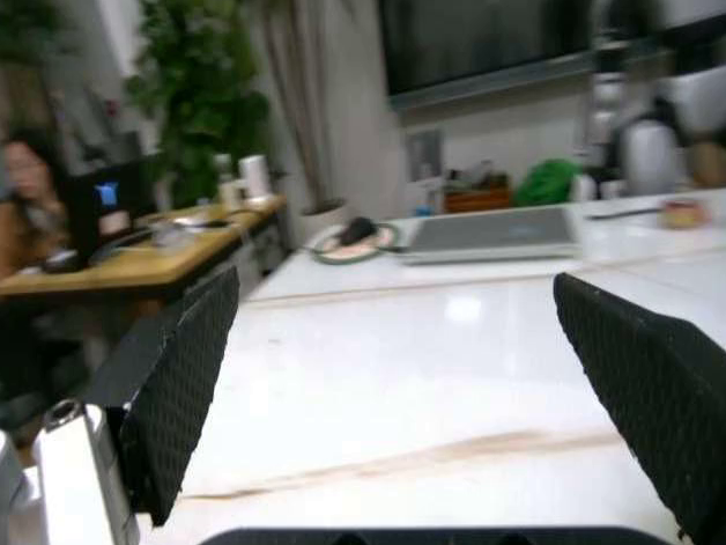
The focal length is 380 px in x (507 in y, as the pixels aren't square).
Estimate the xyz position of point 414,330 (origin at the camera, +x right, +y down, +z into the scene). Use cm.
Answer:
(7.5, 6.3, 54.8)

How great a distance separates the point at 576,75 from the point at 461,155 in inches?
26.82

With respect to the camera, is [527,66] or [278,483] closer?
[278,483]

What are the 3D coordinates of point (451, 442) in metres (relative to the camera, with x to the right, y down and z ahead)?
(0.088, 0.126, 0.371)

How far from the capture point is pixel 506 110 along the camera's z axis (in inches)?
87.60

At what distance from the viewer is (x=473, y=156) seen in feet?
7.77

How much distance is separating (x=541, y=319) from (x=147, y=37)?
2.67 meters

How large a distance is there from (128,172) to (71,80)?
2.07 meters

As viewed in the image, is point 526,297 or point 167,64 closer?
point 526,297

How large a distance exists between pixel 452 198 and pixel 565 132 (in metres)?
0.70

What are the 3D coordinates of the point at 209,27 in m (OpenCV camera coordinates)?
(-0.997, -1.195, 2.413)

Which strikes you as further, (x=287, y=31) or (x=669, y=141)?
(x=287, y=31)

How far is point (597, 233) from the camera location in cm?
67.9

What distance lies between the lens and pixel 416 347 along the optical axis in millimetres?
510

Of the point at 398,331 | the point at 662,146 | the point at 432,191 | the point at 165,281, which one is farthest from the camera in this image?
the point at 432,191

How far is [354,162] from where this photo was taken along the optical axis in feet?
8.74

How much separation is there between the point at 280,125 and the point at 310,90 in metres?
0.34

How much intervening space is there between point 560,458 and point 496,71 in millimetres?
2082

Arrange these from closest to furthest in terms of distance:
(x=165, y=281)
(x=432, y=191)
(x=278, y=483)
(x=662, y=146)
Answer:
(x=278, y=483) → (x=662, y=146) → (x=165, y=281) → (x=432, y=191)

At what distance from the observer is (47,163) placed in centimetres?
167.7

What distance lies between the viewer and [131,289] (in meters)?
1.20

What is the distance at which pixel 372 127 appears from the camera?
2.54 metres

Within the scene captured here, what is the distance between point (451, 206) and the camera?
7.224 feet
